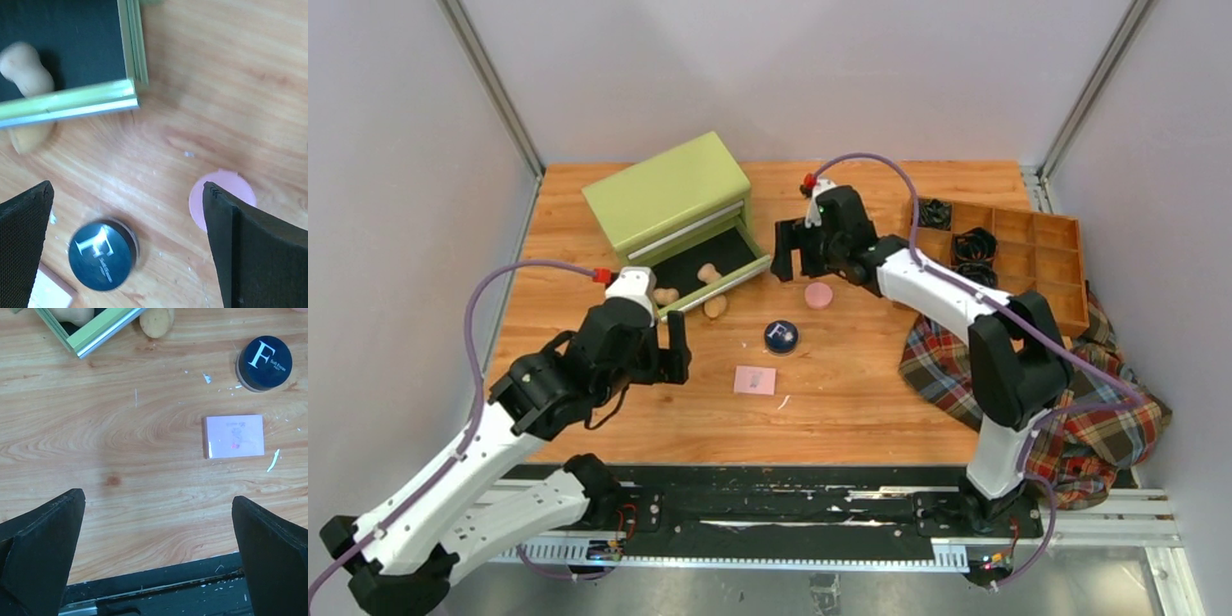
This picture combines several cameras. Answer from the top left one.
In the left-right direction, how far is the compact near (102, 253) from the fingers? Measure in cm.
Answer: left: 2.8 cm
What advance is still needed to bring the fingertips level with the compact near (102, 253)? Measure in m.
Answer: roughly 0.010 m
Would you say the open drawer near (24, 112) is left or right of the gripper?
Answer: left
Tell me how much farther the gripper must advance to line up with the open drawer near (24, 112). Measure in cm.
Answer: roughly 8.8 cm
